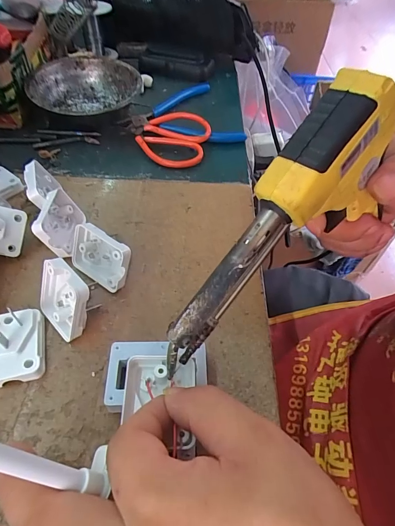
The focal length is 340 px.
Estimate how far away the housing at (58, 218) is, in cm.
27.7
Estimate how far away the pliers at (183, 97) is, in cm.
42.0
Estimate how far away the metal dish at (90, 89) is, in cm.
40.9
